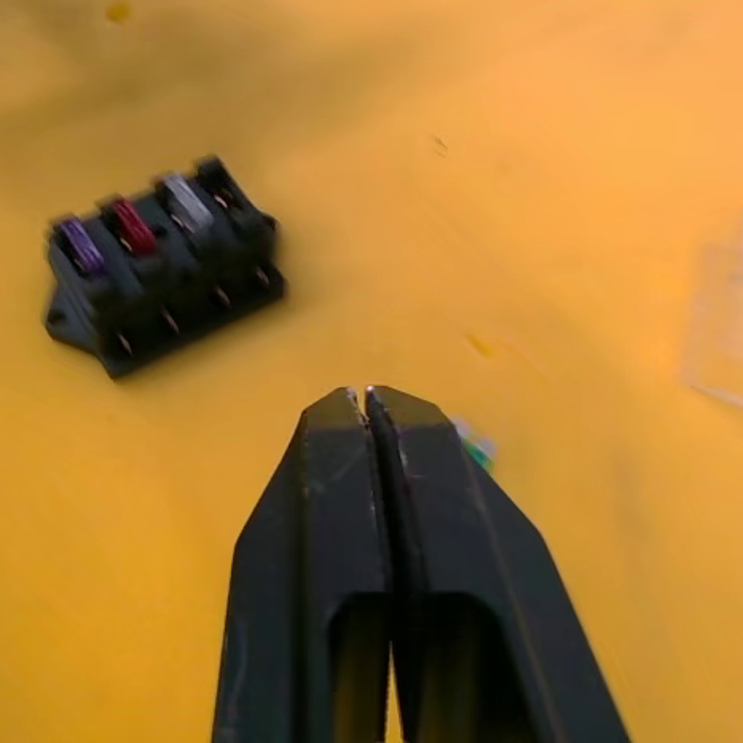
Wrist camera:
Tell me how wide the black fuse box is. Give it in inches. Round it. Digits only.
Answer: 2
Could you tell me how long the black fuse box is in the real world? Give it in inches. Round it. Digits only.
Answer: 3
